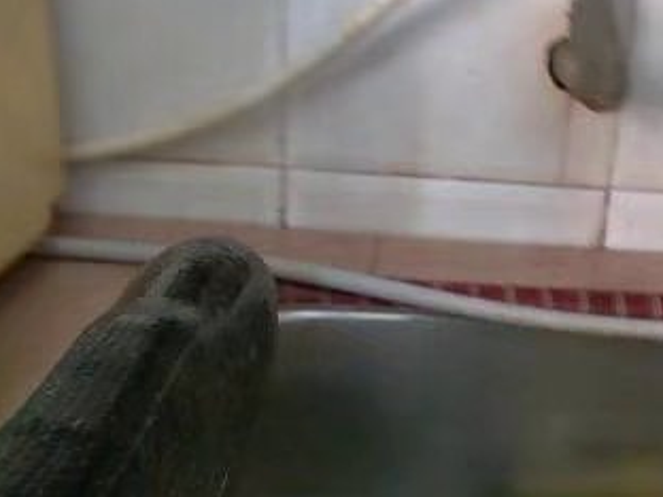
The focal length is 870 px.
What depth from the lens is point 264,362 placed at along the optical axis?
0.334 feet

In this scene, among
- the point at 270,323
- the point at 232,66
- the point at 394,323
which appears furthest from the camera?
the point at 232,66

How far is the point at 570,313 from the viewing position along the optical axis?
0.410 m

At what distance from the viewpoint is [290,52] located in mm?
458

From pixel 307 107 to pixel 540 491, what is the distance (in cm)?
24.0

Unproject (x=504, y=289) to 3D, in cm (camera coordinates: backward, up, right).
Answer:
(-42.7, -2.1, 8.8)

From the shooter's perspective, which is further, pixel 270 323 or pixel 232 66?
pixel 232 66

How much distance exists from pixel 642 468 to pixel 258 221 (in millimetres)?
249

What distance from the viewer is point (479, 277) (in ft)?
1.455

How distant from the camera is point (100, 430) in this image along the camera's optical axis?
0.222 feet

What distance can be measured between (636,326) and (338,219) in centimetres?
17.7

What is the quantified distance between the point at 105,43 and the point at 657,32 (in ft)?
0.956

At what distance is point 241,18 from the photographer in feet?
1.493

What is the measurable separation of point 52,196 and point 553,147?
261 millimetres

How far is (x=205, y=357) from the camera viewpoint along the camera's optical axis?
0.081 metres

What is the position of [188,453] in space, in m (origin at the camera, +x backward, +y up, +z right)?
(-0.078, -0.018, -0.012)

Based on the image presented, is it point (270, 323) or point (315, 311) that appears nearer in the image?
point (270, 323)

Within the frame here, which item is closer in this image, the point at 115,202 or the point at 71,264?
the point at 71,264

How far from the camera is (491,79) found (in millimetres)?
453

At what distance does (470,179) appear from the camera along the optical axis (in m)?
0.476

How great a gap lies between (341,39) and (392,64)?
0.104ft

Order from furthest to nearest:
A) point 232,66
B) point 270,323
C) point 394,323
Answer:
1. point 232,66
2. point 394,323
3. point 270,323

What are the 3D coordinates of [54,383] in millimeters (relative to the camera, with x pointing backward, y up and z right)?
(-73, -11, -22)
